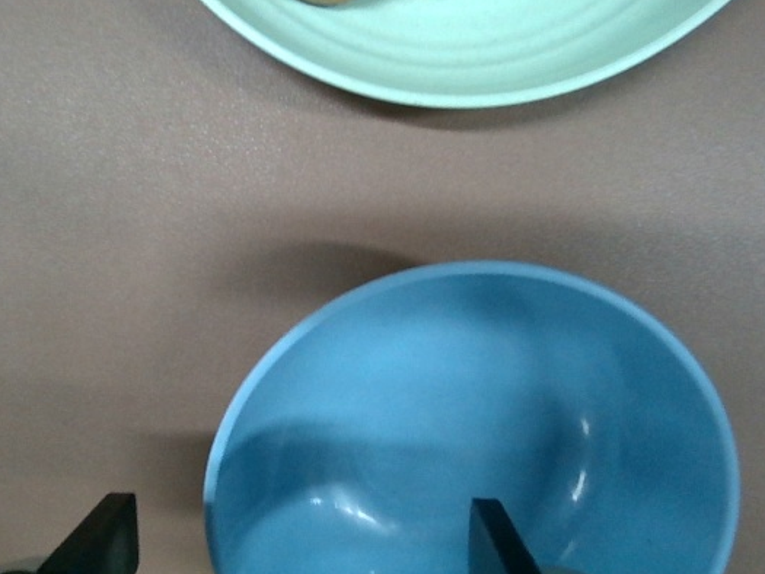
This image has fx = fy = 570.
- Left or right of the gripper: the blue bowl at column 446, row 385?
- Should be right.
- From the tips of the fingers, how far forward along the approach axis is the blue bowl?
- 1.1 in or so.
